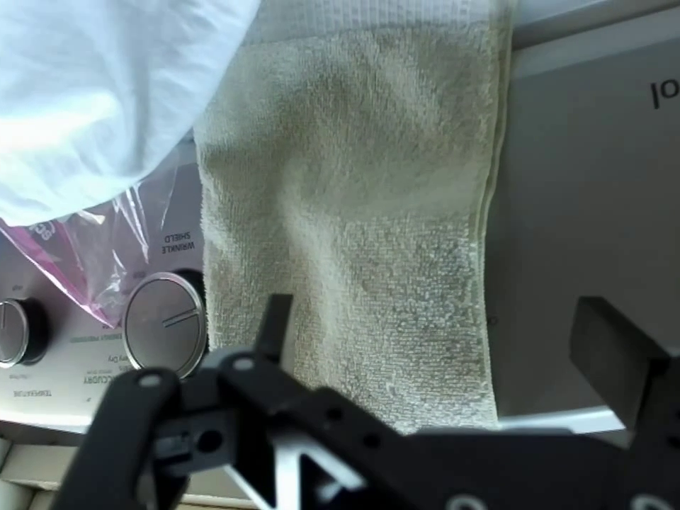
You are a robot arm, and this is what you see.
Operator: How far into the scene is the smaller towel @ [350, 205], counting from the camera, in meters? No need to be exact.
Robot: I'd say 0.26 m.
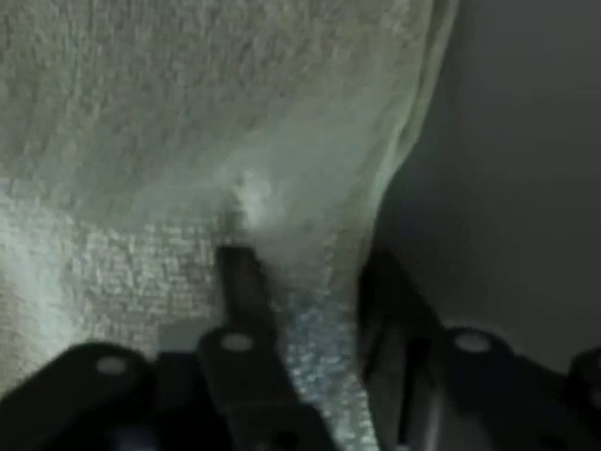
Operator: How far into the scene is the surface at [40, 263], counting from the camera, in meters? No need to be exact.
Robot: I'd say 0.19 m.
